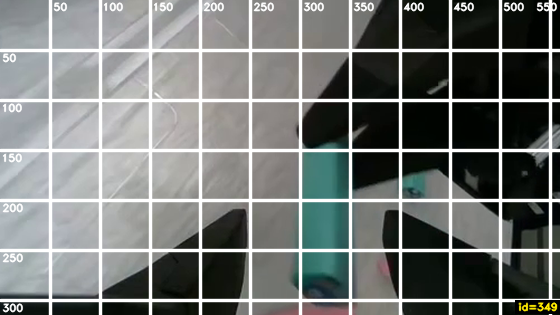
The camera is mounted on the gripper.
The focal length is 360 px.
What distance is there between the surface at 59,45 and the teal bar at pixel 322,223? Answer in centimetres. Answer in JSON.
{"answer_cm": 20.5}

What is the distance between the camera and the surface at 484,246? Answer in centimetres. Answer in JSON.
{"answer_cm": 41.5}

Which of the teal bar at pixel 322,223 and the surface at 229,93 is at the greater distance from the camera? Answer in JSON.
{"answer": "surface at 229,93"}

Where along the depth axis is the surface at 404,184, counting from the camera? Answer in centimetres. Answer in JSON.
{"answer_cm": 35.4}

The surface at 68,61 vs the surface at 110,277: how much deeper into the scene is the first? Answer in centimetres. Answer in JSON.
{"answer_cm": 3.0}

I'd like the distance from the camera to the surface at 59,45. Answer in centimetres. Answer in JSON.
{"answer_cm": 22.3}

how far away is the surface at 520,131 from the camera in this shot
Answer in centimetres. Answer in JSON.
{"answer_cm": 15.6}

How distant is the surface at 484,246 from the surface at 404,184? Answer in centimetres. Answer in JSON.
{"answer_cm": 14.9}

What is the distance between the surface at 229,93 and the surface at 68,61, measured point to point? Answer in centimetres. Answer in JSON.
{"answer_cm": 11.2}

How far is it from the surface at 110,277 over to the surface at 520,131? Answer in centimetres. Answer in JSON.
{"answer_cm": 21.3}

